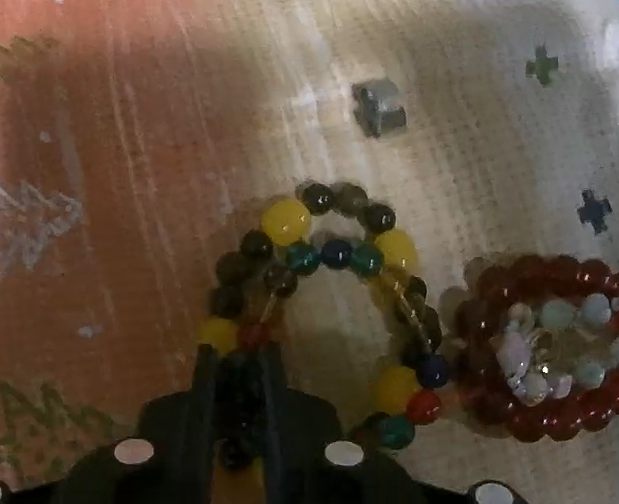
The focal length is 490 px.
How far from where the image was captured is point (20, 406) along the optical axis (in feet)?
0.380

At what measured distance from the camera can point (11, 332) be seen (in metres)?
0.122

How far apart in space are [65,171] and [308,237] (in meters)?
0.078

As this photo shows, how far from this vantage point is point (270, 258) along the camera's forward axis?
13.7 centimetres

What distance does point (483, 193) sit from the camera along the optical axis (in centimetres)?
14.9

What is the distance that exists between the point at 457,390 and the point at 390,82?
9.6 cm

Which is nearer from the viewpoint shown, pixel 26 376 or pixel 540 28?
pixel 26 376

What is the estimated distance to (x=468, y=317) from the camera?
0.454 ft

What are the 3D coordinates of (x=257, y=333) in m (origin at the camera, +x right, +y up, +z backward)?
(-0.014, -0.022, -0.130)

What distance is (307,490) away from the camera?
75 mm

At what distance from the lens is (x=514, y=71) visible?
161 millimetres

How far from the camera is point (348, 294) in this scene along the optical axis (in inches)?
5.41

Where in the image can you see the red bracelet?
(547, 344)

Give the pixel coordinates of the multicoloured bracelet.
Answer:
(312, 248)

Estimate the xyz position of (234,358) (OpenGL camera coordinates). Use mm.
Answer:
(-20, -28, -126)

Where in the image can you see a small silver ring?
(380, 109)

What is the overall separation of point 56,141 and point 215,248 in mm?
64

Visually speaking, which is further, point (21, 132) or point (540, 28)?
point (540, 28)

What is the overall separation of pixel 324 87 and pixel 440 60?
0.146 feet

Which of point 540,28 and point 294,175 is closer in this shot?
point 294,175
